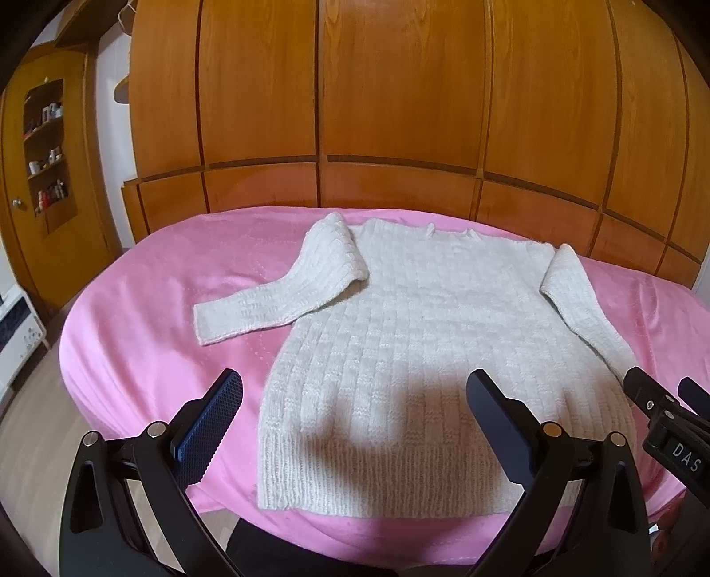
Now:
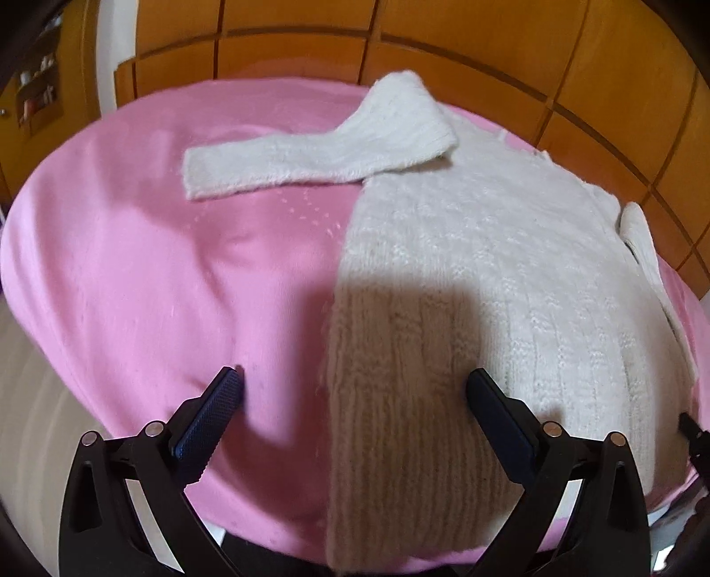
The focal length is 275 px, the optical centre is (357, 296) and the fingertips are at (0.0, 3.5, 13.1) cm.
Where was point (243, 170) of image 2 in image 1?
[227, 325]
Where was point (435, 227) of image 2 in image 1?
[325, 349]
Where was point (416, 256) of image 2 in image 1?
[304, 371]
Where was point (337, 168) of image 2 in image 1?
[278, 317]
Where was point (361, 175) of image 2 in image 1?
[292, 319]
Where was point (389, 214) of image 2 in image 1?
[297, 348]
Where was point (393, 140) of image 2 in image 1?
[316, 284]
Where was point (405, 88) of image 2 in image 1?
[325, 236]
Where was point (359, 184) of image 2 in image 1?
[291, 325]
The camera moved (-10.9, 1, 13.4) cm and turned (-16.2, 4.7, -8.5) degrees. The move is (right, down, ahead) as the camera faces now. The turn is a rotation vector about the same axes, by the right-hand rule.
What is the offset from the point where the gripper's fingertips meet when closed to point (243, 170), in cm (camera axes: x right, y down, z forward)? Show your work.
Same point in image 1: (227, 325)
Lens distortion: too large to triangulate
Estimated depth ≈ 16.2 cm
Right of the camera ≈ -7.8 cm
Down from the camera ≈ -8.6 cm
From the fingertips = (right, down, depth) - fingertips = (-7.8, -8.6, 16.2) - (0.0, 3.5, 13.1) = (-7.8, -12.1, 3.1) cm
Would the fingertips close on that exact spot? no
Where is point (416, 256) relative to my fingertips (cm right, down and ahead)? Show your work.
Same point in image 1: (304, 371)
Lens distortion: small
Corrected for the turn = (304, 371) rotated by (16.2, -4.7, 8.5) degrees = (277, 282)
Shift in x = 277 - 416 = -139 px
Pixels from centre = 277 - 357 = -80 px
Depth = (focal length × move right - pixels from centre × move ahead) / shift = (275 × (-10.9) - (-80) × 13.4) / (-139) = (-2997.5 - (-1072)) / (-139) = -1925.5 / (-139) = 13.9 cm
Right of the camera = (x - centre x) × depth / focal length = (416 - 357) × 13.9 / 275 = 3.0 cm
Down from the camera = (y - centre y) × depth / focal length = (256 - 296) × 13.9 / 275 = -2.0 cm
From the fingertips = (right, down, depth) - fingertips = (3.0, -2.0, 13.9) - (0.0, 3.5, 13.1) = (3.0, -5.5, 0.8) cm
Would the fingertips close on that exact spot? no
